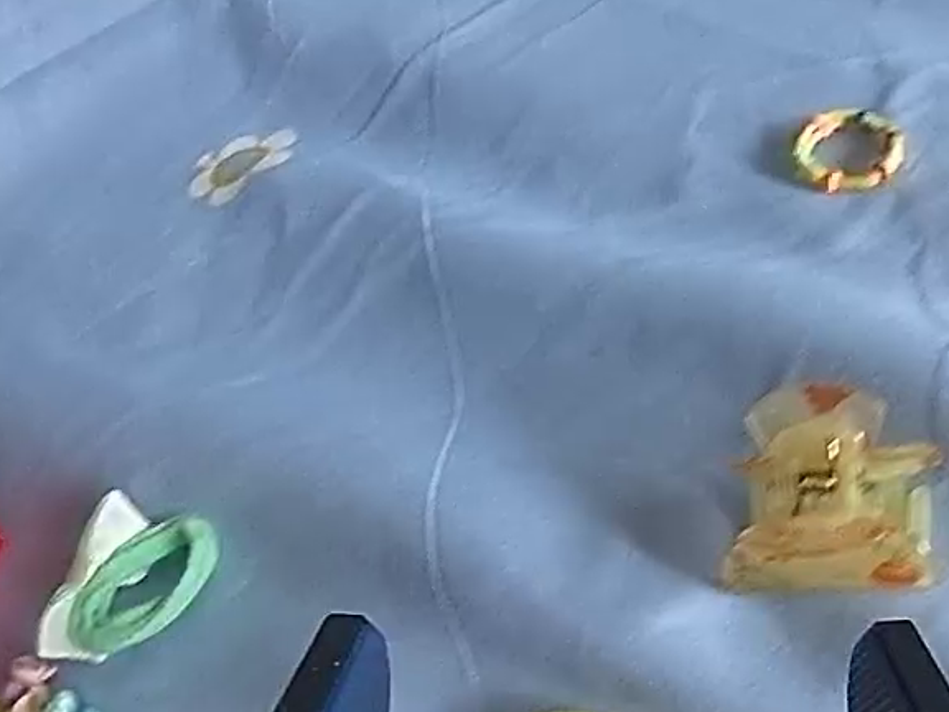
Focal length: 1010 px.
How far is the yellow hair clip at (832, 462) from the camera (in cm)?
18.0
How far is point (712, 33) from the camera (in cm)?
30.6
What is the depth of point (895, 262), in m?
0.225
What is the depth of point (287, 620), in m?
0.214
